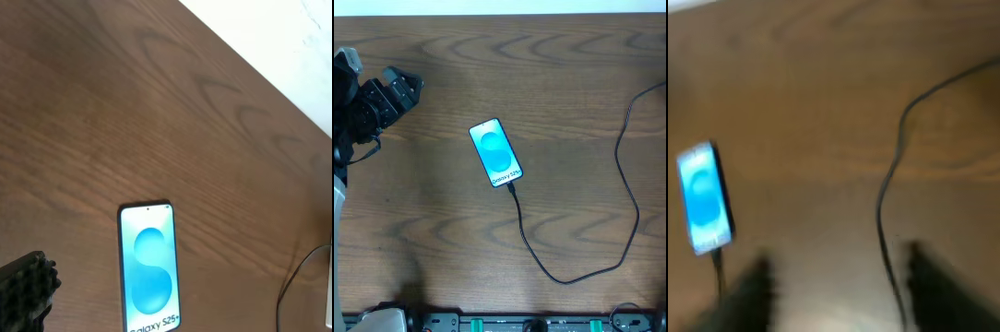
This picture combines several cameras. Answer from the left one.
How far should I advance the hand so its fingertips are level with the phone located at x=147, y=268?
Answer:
About 19.8 cm
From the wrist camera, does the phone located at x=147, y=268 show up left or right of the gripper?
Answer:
Left
